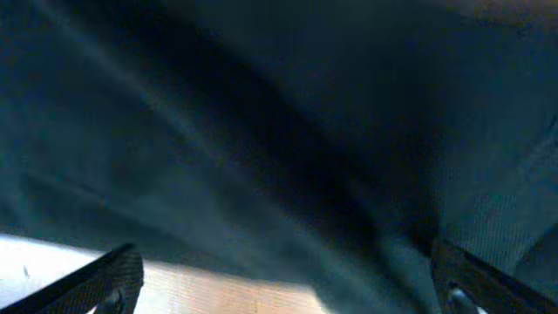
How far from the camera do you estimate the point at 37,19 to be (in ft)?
0.372

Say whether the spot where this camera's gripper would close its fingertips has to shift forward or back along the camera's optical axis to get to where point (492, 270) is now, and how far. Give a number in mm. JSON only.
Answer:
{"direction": "back", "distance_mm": 23}

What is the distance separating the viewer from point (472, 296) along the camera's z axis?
74mm

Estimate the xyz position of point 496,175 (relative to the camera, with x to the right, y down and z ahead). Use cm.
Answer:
(8.0, 0.7, 10.2)

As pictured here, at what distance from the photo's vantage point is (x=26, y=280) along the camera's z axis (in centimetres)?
17.3

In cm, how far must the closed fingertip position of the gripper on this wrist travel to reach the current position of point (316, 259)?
3.8

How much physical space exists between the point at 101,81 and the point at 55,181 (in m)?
0.062

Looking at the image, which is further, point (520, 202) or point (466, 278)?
point (520, 202)

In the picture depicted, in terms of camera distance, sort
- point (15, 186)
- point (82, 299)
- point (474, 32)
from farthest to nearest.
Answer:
point (15, 186), point (474, 32), point (82, 299)

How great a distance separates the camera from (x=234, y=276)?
143mm

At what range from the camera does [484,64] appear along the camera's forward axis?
0.091 meters

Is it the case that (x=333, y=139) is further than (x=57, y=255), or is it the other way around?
(x=57, y=255)

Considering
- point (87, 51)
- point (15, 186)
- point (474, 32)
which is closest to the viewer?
point (474, 32)

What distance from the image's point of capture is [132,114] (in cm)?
12.2

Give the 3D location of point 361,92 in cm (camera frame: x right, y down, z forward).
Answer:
(3.1, -2.3, 10.3)

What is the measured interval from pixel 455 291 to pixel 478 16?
8.4 centimetres

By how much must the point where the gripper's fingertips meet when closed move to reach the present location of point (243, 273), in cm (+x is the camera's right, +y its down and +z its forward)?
(-1.6, 2.4, 4.6)

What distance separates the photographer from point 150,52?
111 millimetres

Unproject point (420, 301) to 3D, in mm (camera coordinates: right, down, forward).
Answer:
(63, 64, 123)

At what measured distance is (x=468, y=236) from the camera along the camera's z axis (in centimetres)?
11.1

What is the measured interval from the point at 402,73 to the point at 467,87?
0.022 metres

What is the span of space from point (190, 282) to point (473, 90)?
15.4 cm

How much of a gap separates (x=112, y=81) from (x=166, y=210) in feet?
0.204

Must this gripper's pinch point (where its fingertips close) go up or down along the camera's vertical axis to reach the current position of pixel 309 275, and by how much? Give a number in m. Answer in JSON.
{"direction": "down", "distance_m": 0.021}

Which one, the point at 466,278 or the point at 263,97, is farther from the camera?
the point at 263,97

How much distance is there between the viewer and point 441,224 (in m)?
0.112

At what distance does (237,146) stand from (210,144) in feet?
0.038
